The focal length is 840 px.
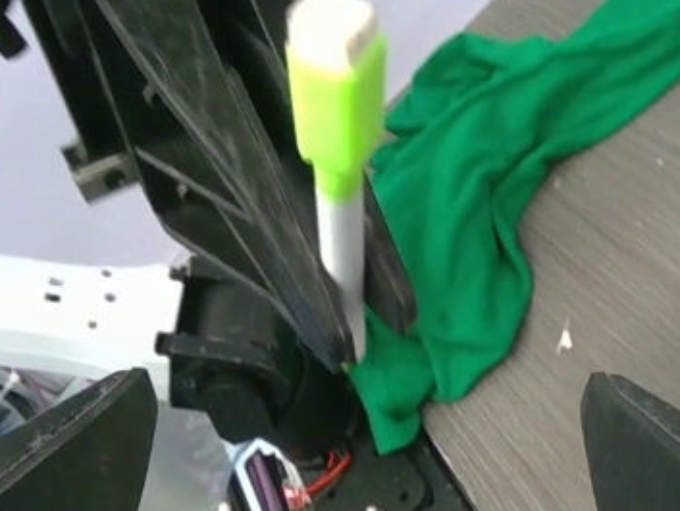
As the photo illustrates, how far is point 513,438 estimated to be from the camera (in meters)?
0.46

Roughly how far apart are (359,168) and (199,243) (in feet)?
0.28

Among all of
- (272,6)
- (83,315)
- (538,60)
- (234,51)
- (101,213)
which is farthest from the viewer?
(101,213)

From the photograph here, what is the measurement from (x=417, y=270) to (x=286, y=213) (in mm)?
346

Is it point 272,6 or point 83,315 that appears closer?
point 272,6

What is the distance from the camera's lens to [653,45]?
0.53 meters

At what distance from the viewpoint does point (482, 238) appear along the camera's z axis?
1.712ft

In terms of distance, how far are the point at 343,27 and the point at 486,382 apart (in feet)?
1.30

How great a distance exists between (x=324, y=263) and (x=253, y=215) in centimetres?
1.9

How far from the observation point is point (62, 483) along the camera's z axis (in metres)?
0.11

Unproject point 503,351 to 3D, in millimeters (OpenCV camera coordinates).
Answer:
(97, 57, 488)

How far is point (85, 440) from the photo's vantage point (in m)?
0.12

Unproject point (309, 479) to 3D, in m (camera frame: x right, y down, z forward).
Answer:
(-0.019, 0.143, 0.527)

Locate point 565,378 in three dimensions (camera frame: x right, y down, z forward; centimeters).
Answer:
(12.7, 6.9, 46.1)

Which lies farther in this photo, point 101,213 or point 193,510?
point 101,213

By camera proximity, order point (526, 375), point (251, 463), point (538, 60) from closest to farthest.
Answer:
point (526, 375)
point (538, 60)
point (251, 463)

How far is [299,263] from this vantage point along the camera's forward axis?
0.18 meters

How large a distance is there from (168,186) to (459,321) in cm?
30.7

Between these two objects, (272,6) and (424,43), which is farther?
(424,43)

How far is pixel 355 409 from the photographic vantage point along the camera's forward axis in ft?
1.73

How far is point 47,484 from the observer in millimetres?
104

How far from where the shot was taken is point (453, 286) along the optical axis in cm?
50.8

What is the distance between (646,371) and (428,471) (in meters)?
0.14
